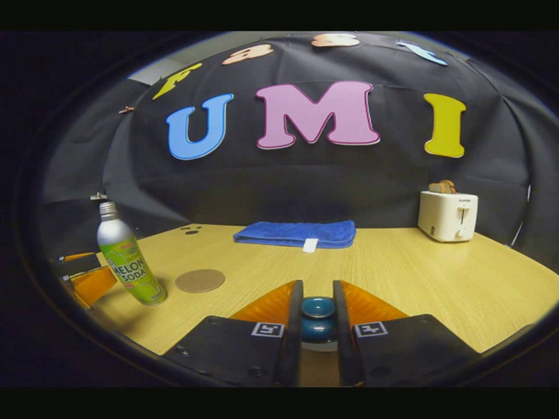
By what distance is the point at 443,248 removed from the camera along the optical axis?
277mm

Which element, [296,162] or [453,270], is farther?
[296,162]

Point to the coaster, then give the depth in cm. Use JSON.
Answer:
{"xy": [199, 280], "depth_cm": 27.4}

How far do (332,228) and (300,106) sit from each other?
1.464 feet

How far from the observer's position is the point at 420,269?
0.229 m

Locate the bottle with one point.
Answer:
[128,265]

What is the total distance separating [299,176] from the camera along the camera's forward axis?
0.539m

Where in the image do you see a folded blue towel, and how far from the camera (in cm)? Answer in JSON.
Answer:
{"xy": [296, 232], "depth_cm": 50.6}

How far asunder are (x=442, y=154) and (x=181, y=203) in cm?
102.6

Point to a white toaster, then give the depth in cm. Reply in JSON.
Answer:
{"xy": [448, 215], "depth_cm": 27.8}

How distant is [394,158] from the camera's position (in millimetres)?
427

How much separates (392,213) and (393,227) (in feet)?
0.208

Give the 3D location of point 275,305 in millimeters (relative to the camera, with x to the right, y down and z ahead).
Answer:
(-6, 69, 97)

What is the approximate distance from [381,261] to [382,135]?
40.7cm

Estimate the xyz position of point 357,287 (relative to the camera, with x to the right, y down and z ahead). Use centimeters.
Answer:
(5.8, 6.8, 11.4)

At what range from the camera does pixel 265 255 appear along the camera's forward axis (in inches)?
15.66

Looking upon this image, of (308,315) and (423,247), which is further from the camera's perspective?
(423,247)

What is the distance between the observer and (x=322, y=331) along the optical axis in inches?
3.15

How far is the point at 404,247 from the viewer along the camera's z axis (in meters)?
0.341

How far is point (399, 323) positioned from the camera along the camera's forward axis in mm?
50

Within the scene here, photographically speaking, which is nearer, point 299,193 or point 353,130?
point 353,130

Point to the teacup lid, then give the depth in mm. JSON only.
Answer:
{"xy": [317, 312], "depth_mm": 92}
